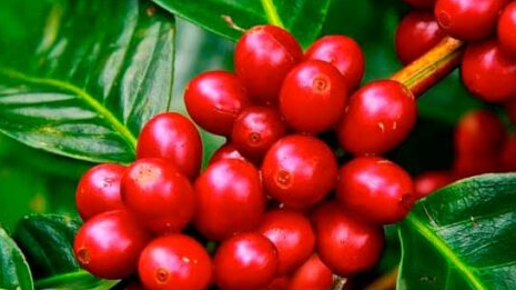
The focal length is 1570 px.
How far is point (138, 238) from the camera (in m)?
0.268
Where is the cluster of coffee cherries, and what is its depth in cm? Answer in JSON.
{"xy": [255, 192], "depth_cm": 26.9}
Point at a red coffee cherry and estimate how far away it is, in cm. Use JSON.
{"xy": [228, 199], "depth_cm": 26.7}
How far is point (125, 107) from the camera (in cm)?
30.7
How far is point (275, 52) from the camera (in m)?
0.278
